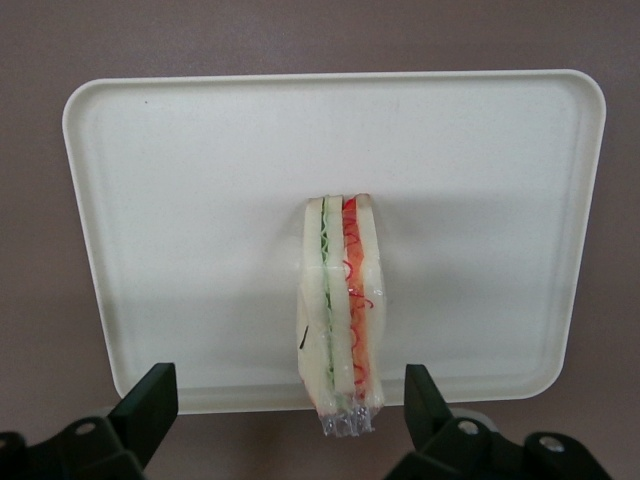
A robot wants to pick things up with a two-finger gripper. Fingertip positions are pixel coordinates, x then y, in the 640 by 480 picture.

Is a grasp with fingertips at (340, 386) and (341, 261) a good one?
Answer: No

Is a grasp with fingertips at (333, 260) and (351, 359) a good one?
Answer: No

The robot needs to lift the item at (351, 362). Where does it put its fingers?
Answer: [[287, 311], [397, 311]]

